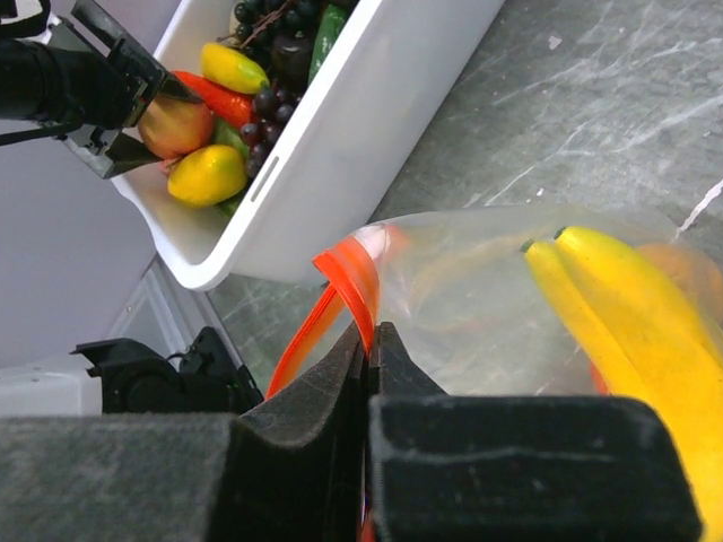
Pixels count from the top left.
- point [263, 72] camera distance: 462 mm.
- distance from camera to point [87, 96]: 391 mm.
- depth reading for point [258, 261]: 403 mm.
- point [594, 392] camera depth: 314 mm.
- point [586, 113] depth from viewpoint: 366 mm.
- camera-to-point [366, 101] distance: 378 mm.
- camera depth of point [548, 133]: 383 mm.
